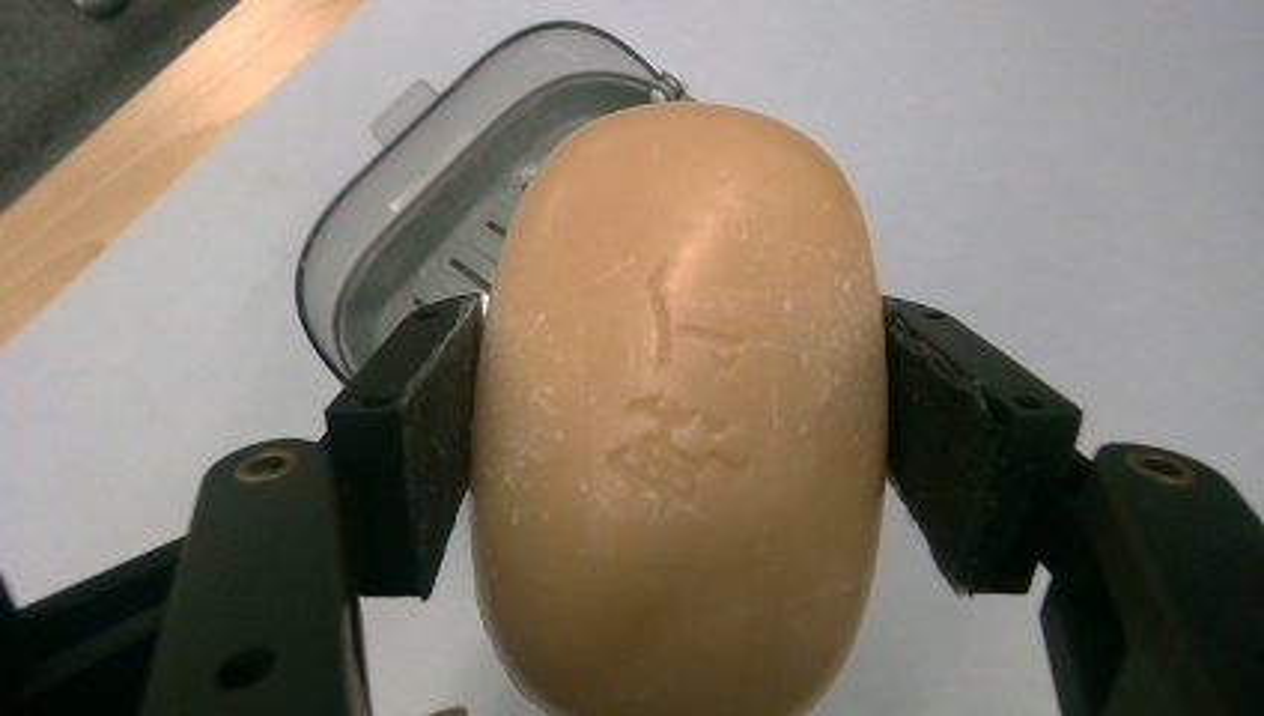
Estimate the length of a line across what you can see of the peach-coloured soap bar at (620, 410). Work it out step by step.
Physical size ≈ 5.6 cm
Edge pixels: (475, 410), (883, 410)
Apparent size = 883 - 475 = 408 px
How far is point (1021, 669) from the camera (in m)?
0.195
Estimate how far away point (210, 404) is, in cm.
21.8
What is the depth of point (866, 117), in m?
0.242
